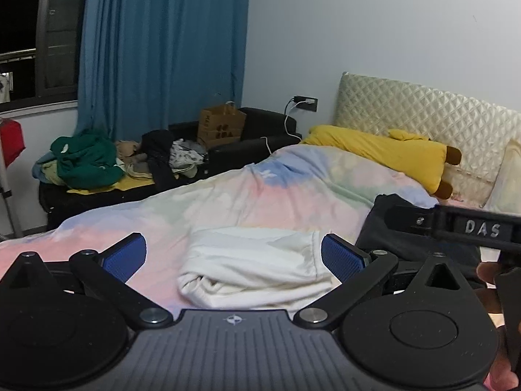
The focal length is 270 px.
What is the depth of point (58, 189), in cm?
127.4
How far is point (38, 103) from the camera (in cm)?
144.6
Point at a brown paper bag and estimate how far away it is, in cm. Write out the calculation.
Location: (221, 126)
Edges: (197, 131), (245, 118)
Span in pixels = sqrt((245 - 197)^2 + (131 - 118)^2) = 50 px
True span ≈ 38.4 cm
Depth = focal length * true span / span in pixels = 270 * 38.4 / 50 = 207.4 cm
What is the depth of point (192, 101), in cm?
210.0
